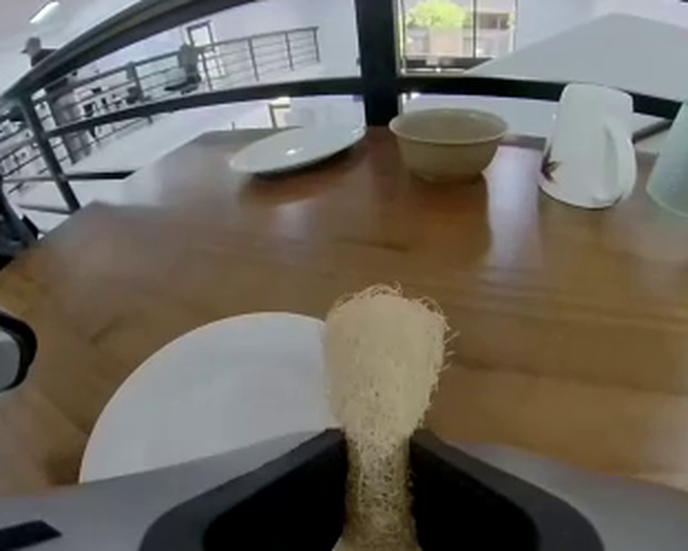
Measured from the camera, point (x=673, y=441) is 0.10 m away.
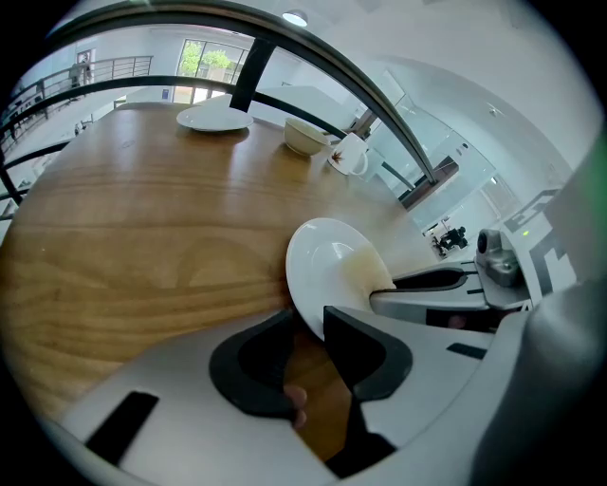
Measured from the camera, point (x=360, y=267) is 0.14 m away.
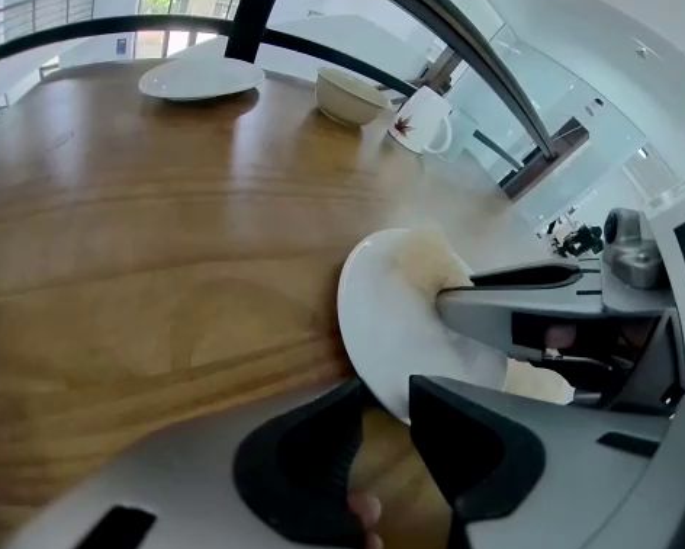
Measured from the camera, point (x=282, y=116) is 0.22 m away.
